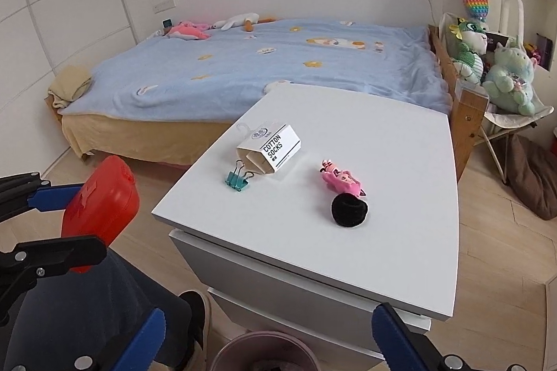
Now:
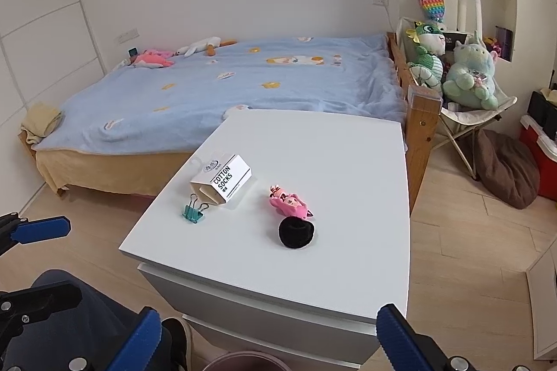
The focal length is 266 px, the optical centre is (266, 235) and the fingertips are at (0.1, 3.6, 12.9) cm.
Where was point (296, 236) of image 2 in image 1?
[349, 214]
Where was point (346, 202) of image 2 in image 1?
[398, 186]
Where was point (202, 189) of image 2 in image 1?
[249, 156]
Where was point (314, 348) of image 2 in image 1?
[342, 334]
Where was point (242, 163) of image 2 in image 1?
[293, 134]
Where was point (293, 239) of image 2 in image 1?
[346, 217]
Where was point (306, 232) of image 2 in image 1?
[361, 211]
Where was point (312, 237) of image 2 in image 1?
[364, 217]
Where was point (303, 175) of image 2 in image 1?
[352, 155]
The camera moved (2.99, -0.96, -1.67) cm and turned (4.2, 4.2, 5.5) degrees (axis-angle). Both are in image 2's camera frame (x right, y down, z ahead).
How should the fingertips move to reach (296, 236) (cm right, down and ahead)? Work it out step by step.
Same point in image 1: (349, 214)
Lens distortion: too large to triangulate
Depth by eye ≈ 27.0 cm
Right of the camera = (x - centre x) × depth / focal length = (296 - 266) × 27.0 / 266 = 3.0 cm
Down from the camera = (y - centre y) × depth / focal length = (236 - 235) × 27.0 / 266 = 0.1 cm
Offset = (right, down, depth) - fingertips = (3.0, 0.1, 27.0) - (0.1, 3.6, 12.9) = (2.9, -3.5, 14.1) cm
Between the fingers? no
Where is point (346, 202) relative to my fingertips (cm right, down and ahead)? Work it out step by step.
Same point in image 1: (398, 186)
Lens distortion: too large to triangulate
Depth by eye ≈ 30.8 cm
Right of the camera ≈ 9.6 cm
Down from the camera ≈ -3.9 cm
Offset = (right, down, depth) - fingertips = (9.6, -3.9, 30.8) - (0.1, 3.6, 12.9) = (9.5, -7.5, 17.9) cm
Between the fingers? no
